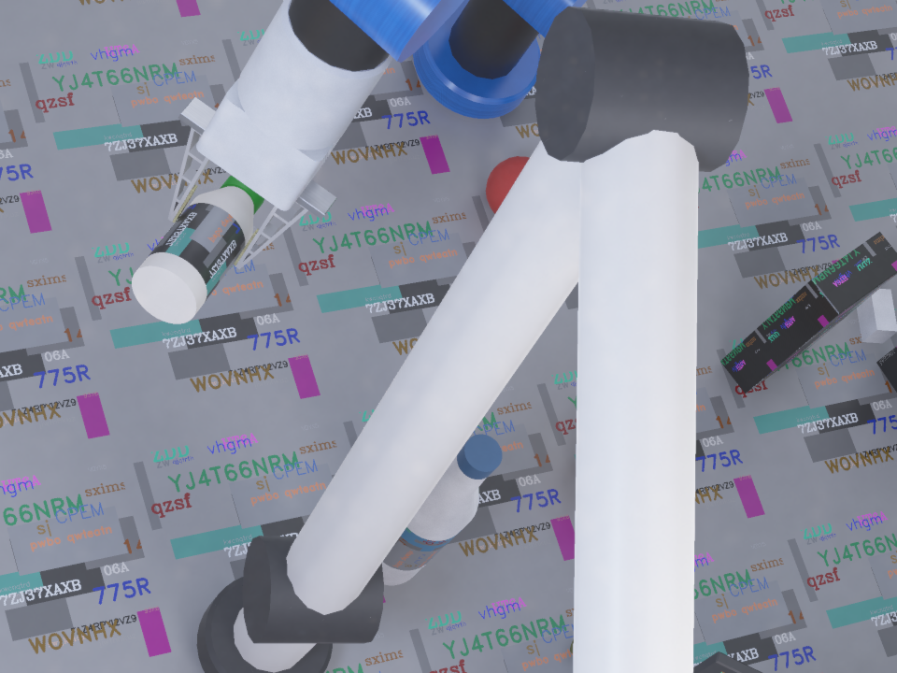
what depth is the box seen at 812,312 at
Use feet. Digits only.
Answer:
6
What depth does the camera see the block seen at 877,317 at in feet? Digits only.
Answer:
7
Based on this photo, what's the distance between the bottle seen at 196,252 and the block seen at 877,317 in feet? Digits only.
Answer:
3
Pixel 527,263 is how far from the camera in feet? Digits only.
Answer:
4
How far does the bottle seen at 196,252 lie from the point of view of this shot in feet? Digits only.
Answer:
5
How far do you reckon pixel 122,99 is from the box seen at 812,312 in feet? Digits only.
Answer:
2
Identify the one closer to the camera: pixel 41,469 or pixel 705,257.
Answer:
pixel 41,469
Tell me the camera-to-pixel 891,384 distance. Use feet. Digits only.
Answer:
7
